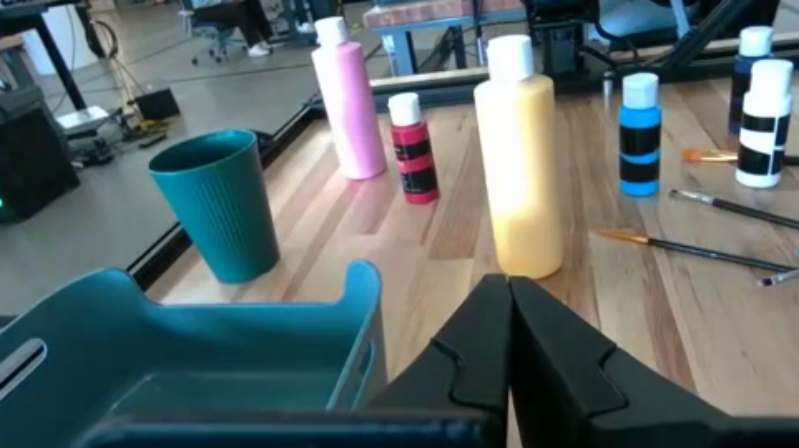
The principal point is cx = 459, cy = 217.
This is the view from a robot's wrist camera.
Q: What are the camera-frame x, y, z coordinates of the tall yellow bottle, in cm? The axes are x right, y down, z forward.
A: (3.4, -7.3, 32.2)
